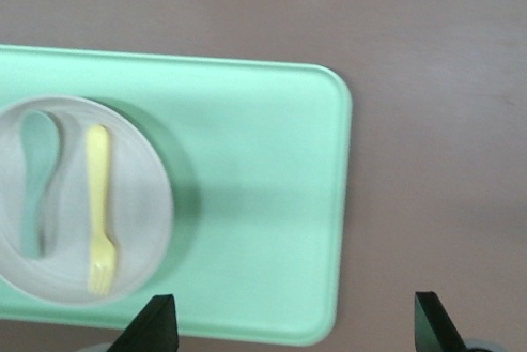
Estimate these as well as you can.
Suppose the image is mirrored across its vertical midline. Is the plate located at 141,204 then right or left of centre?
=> right
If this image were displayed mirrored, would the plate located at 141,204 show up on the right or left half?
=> right
